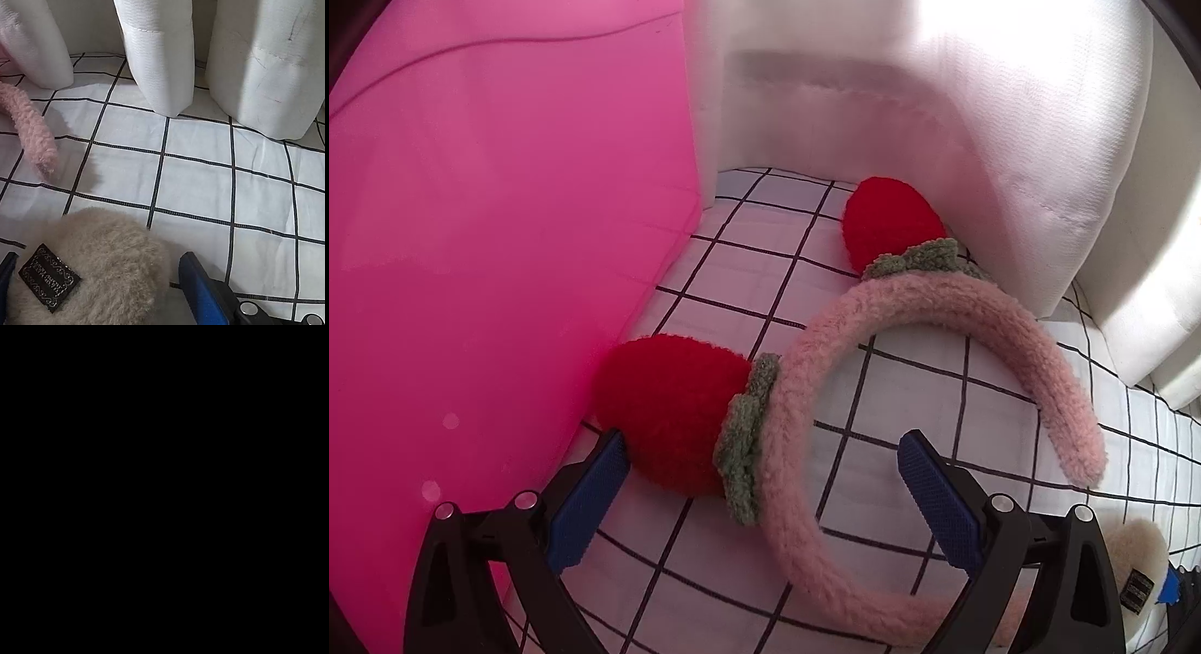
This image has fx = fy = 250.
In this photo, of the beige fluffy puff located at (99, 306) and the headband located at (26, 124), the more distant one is the headband.
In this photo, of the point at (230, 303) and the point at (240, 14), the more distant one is the point at (240, 14).
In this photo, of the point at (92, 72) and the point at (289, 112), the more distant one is the point at (92, 72).
